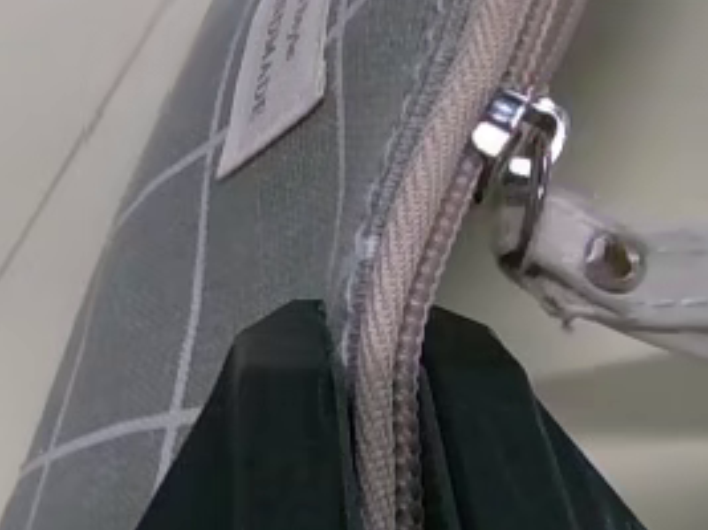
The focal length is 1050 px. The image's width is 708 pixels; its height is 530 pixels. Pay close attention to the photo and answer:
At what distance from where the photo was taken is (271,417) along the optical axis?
71 mm

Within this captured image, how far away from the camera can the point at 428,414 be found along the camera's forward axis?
7.3 centimetres

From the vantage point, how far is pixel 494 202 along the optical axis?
0.096 metres

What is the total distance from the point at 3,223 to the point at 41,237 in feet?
0.065

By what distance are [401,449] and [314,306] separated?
0.017 m

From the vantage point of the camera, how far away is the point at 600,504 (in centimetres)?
7.0

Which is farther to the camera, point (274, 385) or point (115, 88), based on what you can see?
point (115, 88)

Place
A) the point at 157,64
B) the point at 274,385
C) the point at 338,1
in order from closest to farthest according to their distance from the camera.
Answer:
the point at 274,385 < the point at 338,1 < the point at 157,64

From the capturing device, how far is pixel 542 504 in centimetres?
6.7

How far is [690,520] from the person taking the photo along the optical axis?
13.3cm

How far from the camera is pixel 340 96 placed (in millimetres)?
120

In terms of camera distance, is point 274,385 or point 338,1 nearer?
point 274,385

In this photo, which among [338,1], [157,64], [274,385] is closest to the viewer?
[274,385]

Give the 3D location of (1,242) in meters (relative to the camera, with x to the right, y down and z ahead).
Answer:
(-0.095, -0.006, 0.276)

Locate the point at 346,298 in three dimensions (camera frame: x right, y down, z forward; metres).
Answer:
(-0.001, 0.003, 0.082)

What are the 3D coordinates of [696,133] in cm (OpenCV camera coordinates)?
(5.6, -2.2, 17.7)

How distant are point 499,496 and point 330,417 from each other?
0.041 feet

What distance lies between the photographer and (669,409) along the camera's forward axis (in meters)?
0.144

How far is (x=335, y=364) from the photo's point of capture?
78 millimetres

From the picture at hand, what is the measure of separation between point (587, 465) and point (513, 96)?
3.5cm

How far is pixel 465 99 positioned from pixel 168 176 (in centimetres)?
8.3
